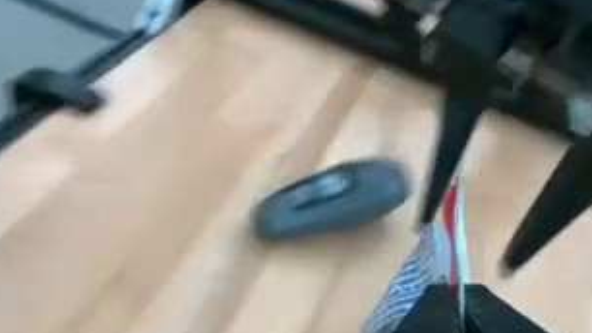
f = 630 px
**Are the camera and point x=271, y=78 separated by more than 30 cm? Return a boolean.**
True

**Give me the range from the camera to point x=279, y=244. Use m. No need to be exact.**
0.42 m

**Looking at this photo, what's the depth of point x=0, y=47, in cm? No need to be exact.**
196 cm

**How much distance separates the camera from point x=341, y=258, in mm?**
425 mm

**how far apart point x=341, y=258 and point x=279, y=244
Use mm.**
43 mm

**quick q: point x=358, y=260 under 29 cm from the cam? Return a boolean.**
False

